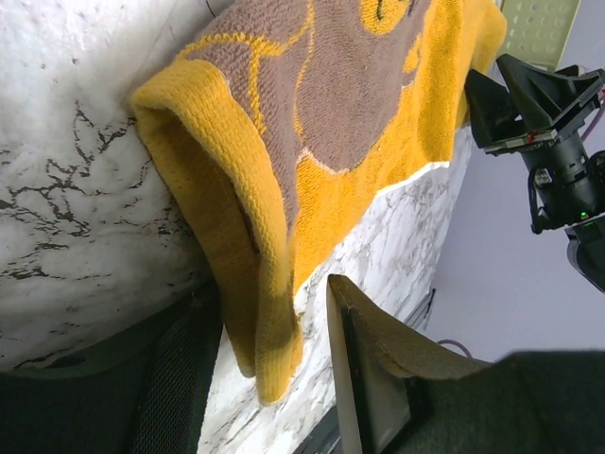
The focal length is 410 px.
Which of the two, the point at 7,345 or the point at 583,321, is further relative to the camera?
the point at 583,321

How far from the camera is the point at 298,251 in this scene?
18.2 centimetres

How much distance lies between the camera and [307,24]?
12.7 cm

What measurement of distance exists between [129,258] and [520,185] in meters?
0.763

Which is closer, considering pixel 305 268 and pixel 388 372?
pixel 388 372

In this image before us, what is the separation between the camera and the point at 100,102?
0.287ft

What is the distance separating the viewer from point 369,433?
6.9cm

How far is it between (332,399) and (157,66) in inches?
13.06

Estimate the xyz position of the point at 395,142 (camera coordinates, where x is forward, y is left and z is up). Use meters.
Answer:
(0.258, -0.058, 0.053)

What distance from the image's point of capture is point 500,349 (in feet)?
2.577

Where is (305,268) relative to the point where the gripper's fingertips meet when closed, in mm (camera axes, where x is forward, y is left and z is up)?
(48, -13, 1)

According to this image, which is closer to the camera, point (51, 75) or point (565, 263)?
point (51, 75)

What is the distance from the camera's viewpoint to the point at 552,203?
0.460 metres

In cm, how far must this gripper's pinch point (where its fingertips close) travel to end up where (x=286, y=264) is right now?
2.9

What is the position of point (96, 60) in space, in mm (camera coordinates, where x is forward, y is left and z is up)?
(84, 43, 35)

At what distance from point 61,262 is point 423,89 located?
0.248 meters

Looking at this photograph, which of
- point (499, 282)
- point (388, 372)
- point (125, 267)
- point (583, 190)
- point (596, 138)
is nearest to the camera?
point (388, 372)

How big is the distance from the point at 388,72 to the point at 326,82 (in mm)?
63

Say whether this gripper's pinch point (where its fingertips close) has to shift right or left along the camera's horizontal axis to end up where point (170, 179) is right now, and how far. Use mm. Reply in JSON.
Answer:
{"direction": "left", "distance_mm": 24}

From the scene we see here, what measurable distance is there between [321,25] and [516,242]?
72.7 centimetres

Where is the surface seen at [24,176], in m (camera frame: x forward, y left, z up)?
(0.078, 0.054, 0.010)

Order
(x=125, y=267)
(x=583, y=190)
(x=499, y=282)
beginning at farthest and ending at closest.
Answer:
(x=499, y=282), (x=583, y=190), (x=125, y=267)

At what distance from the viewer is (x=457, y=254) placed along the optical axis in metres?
0.797

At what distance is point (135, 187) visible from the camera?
0.103m

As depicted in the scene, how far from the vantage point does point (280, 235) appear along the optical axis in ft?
0.376

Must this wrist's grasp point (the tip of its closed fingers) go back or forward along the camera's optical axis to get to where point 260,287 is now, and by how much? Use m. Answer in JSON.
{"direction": "back", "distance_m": 0.027}

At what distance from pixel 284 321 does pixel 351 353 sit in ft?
0.149
